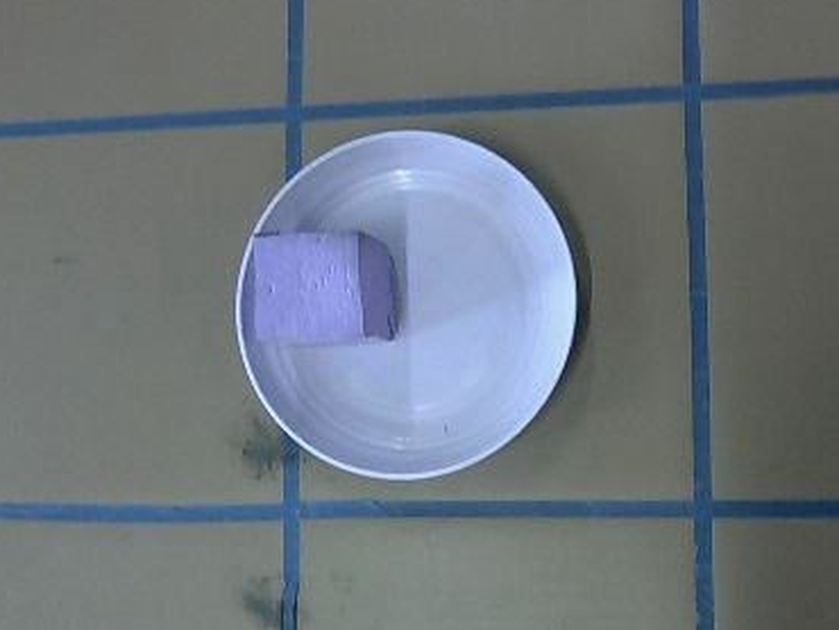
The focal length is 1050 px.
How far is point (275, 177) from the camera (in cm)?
64.0
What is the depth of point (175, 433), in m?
0.634
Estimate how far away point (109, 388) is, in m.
0.642
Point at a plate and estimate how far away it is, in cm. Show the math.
Pixel: (472, 365)
Edge pixels: (407, 132), (407, 479)
Apparent size = 479 - 132 = 347 px
Real size ≈ 19.9 cm
Depth = focal length · real size / apparent size = 1050 · 19.9 / 347 = 60.2 cm
